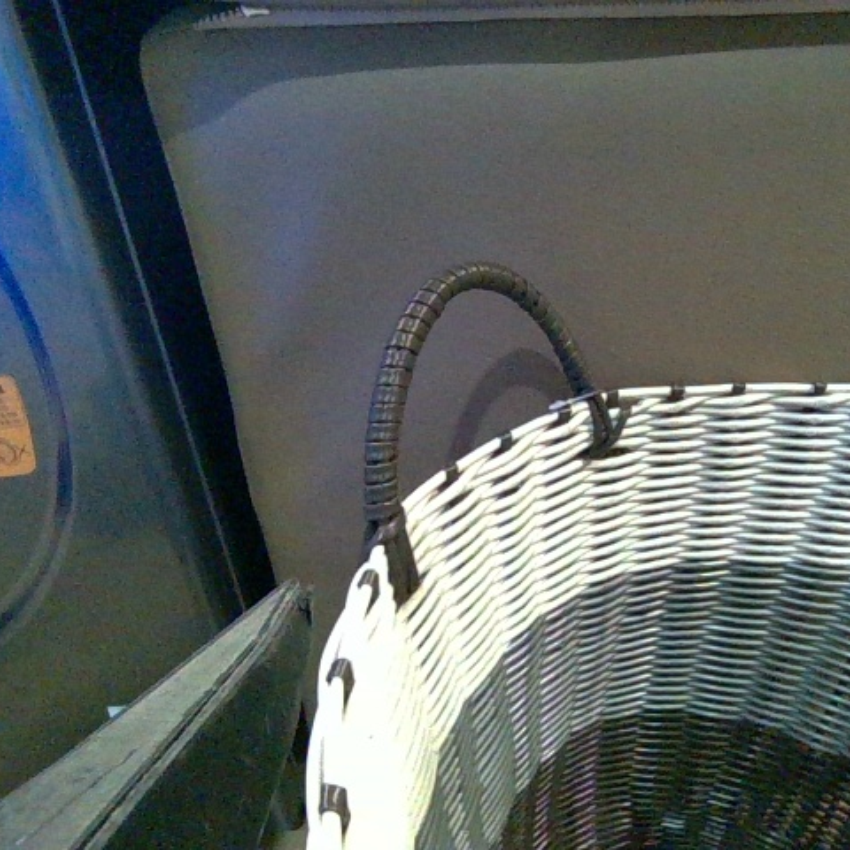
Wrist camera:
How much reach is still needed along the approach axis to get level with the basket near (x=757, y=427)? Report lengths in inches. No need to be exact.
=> Approx. 10 inches.
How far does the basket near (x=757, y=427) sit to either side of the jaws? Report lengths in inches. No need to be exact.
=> Right 4 inches.
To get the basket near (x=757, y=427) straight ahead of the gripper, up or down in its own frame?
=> Down.
